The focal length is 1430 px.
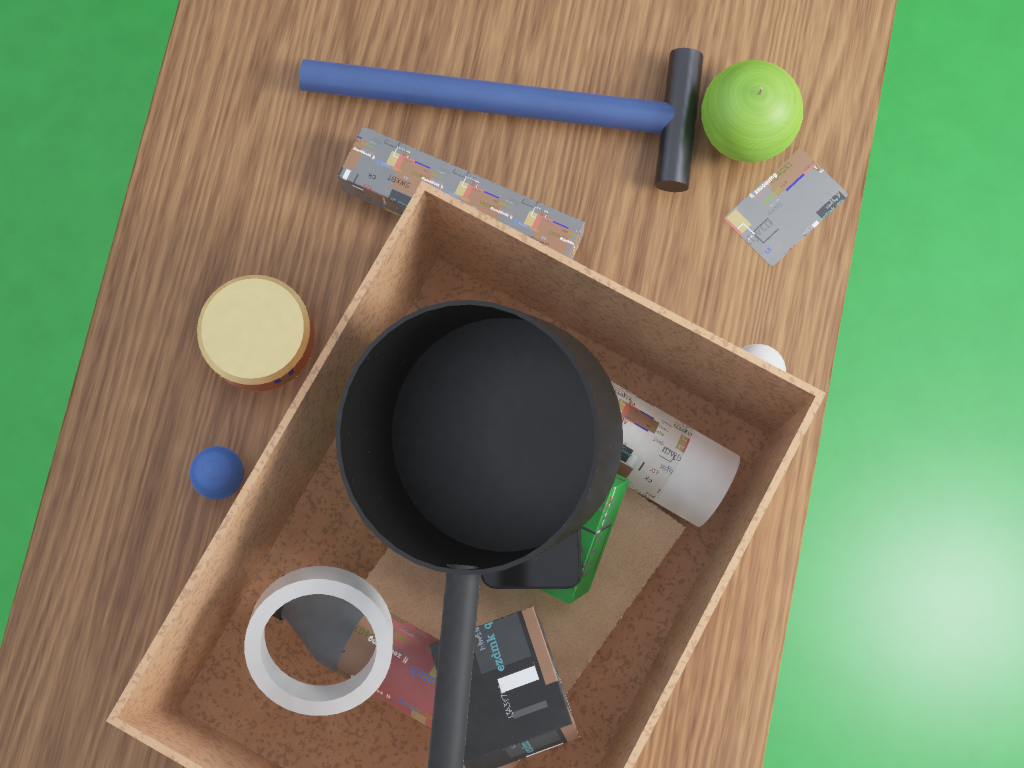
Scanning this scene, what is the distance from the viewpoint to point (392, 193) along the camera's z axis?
108.9 centimetres

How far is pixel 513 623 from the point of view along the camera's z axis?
943 mm

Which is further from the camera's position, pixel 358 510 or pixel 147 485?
pixel 147 485

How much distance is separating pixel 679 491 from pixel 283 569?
302 mm

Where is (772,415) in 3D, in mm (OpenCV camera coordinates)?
(188, 23, 1029)

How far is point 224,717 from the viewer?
1.05 meters

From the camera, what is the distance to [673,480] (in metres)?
1.01

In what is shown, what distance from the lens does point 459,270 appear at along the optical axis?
3.653 ft

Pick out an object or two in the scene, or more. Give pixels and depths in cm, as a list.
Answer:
- box (513, 693): 91.8 cm
- can (256, 333): 107.2 cm

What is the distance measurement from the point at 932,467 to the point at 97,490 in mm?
1250

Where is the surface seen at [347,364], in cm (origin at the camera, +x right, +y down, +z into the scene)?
(-11.5, -1.4, 99.9)

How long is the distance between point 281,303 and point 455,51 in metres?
0.26

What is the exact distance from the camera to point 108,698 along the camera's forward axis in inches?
41.59

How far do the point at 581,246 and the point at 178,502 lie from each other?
0.37 meters

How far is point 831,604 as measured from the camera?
1926mm

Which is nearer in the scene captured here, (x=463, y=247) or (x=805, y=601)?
(x=463, y=247)

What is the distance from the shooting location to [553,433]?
0.96m
